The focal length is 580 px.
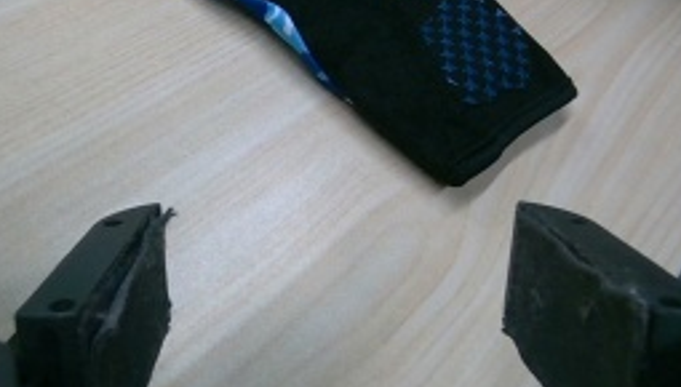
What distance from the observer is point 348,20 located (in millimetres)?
185

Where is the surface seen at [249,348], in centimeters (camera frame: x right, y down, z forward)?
(-2.0, 3.5, 12.8)

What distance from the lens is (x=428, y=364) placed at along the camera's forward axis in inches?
5.44

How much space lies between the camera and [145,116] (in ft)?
0.511

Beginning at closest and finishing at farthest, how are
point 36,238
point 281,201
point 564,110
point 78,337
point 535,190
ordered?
point 78,337 → point 36,238 → point 281,201 → point 535,190 → point 564,110

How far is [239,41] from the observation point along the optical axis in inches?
7.19

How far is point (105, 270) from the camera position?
7.2 centimetres

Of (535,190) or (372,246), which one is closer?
(372,246)

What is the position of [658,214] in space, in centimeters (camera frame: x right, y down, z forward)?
(10.0, 0.7, 19.0)

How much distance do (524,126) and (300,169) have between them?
0.235ft

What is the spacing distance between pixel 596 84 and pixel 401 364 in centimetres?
14.1

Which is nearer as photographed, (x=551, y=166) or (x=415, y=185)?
(x=415, y=185)

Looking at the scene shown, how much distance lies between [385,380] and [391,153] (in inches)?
2.68

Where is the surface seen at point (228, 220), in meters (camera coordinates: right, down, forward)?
(-0.028, 0.007, 0.145)

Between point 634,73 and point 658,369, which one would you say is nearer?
point 658,369

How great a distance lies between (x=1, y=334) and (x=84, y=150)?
5.1 centimetres

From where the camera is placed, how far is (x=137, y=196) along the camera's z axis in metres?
0.141

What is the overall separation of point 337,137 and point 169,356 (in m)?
0.080

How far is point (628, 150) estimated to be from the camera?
204 millimetres

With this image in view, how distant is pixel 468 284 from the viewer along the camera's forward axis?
0.507ft

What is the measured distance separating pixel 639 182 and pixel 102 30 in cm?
17.6

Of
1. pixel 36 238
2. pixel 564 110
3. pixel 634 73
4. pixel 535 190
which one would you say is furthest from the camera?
pixel 634 73

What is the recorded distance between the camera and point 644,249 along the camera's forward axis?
0.590 feet
